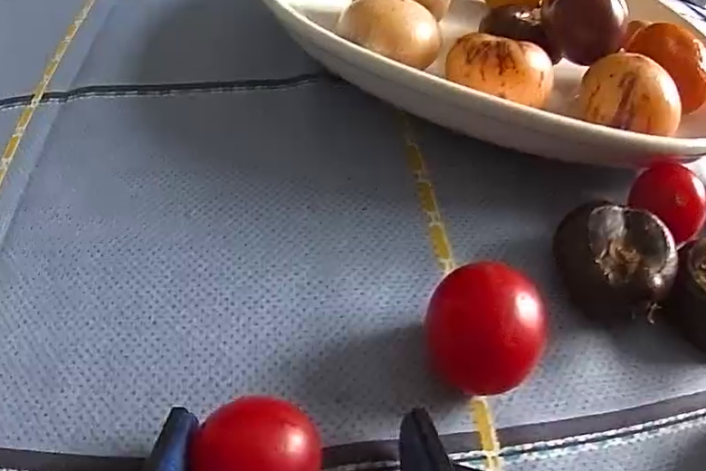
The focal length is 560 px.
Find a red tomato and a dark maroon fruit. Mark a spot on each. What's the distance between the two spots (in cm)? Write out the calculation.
Red tomato: pixel (486, 322), depth ≈ 12.3 cm
Dark maroon fruit: pixel (612, 252), depth ≈ 14.7 cm
Difference in the image plane ≈ 5.3 cm
Depth difference = 14.7 - 12.3 = 2.4 cm
Total distance = √(difference in the image plane² + depth difference²) = √(5.3² + 2.4²) = 5.8 cm
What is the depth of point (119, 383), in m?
0.139
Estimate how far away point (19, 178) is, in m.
0.188
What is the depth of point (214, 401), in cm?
13.7
